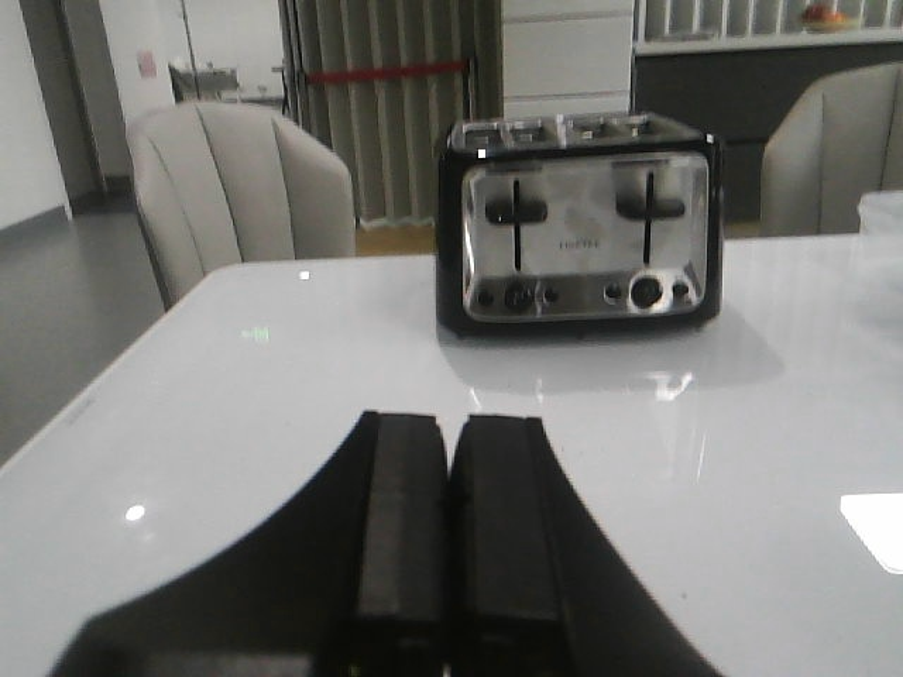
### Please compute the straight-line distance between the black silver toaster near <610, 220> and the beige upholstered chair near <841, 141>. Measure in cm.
128.4 centimeters.

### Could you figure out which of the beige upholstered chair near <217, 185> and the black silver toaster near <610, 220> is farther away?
The beige upholstered chair.

